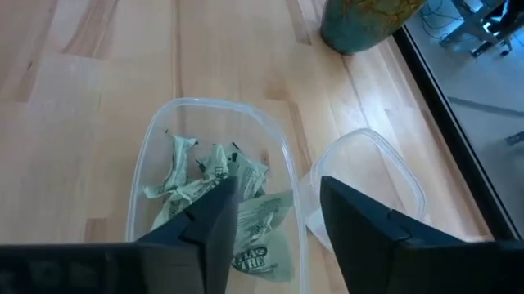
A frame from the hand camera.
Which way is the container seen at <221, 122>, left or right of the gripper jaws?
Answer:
Left.
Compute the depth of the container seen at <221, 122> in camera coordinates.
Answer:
23.2 centimeters.
